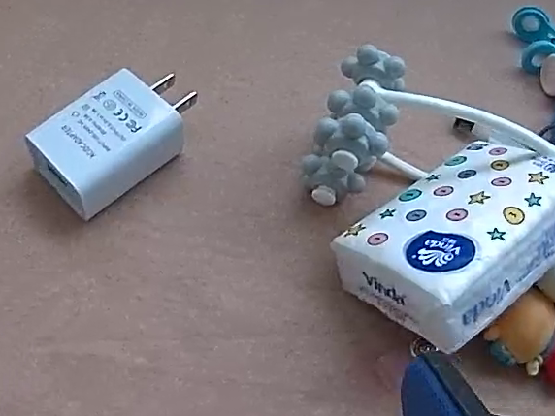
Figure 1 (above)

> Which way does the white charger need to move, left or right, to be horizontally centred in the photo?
Right.
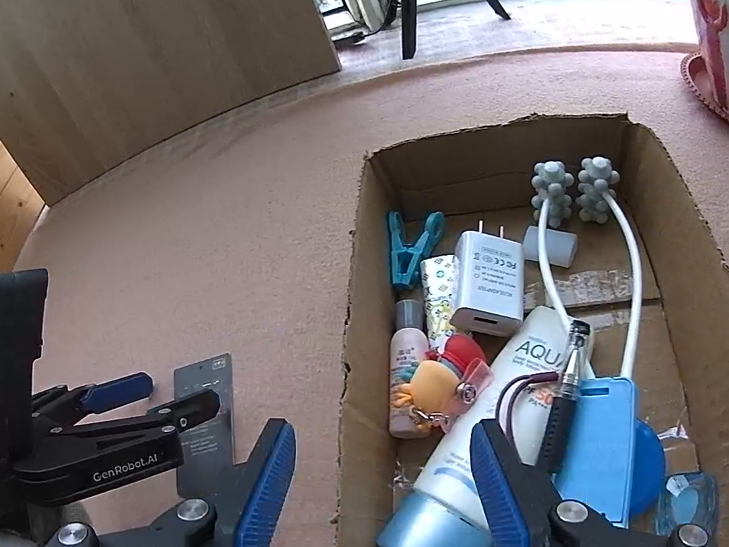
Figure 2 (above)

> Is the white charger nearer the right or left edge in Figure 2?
Right.
